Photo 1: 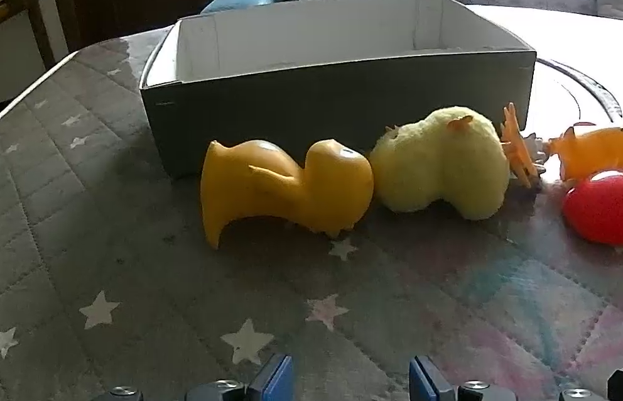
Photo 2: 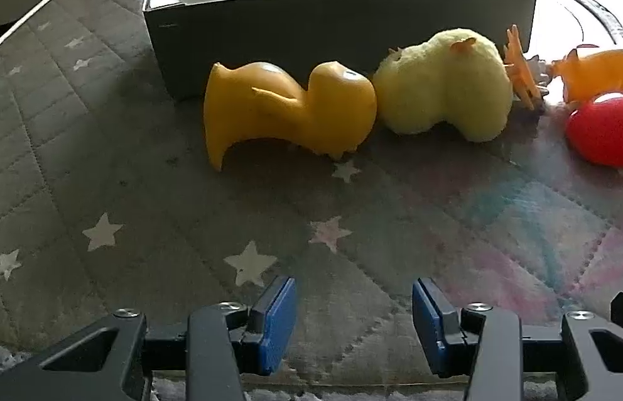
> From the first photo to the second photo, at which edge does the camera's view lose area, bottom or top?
Top.
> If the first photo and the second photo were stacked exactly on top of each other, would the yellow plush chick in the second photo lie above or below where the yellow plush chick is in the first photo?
Above.
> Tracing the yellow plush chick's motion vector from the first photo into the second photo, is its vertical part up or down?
Up.
